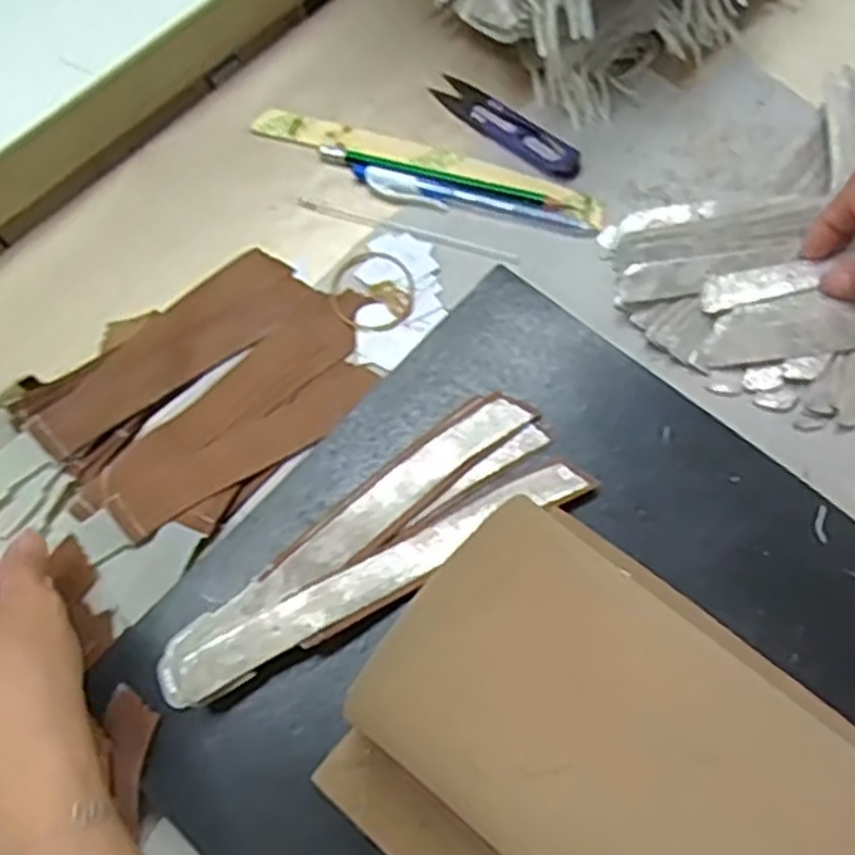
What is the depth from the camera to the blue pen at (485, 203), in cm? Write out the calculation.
Edge pixels: (353, 173), (596, 232)
True size across the line of sight ≈ 13.8 cm
Apparent size = sqrt((596 - 353)^2 + (232 - 173)^2) = 250 px
Focal length ≈ 870 px
Distance = focal length * true size / apparent size = 870 * 13.8 / 250 = 48.0 cm
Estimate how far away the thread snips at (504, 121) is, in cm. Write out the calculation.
Edge pixels: (430, 88), (575, 178)
True size across the line of sight ≈ 9.7 cm
Apparent size = sqrt((575 - 430)^2 + (178 - 88)^2) = 171 px
Distance = focal length * true size / apparent size = 870 * 9.7 / 171 = 49.4 cm
